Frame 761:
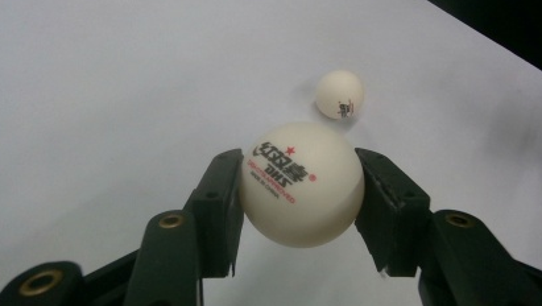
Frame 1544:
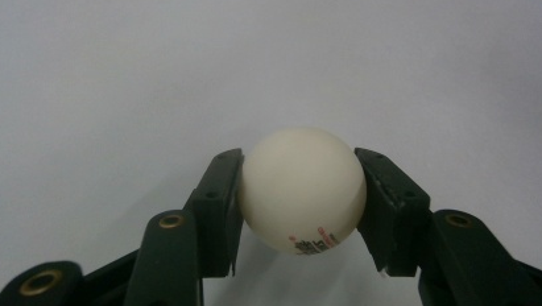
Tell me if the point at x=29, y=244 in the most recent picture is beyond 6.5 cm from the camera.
Yes.
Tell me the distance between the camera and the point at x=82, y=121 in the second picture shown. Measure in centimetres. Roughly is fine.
Approximately 15 cm.
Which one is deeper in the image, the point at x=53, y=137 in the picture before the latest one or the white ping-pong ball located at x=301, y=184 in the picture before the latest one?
The point at x=53, y=137 in the picture before the latest one is further.
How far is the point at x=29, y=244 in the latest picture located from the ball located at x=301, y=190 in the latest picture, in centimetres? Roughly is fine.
Around 12 cm.
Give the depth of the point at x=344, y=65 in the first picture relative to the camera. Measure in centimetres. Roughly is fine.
Roughly 30 cm.
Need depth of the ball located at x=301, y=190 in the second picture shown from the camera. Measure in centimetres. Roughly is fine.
Maybe 7 cm.
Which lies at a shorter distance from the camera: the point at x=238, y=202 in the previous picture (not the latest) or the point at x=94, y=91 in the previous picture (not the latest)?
The point at x=238, y=202 in the previous picture (not the latest) is the nearer one.
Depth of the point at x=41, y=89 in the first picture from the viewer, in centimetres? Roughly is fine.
20 cm.
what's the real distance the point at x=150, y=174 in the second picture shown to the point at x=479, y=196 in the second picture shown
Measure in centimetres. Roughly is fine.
My estimate is 17 cm.
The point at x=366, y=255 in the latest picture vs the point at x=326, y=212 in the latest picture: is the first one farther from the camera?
Yes.
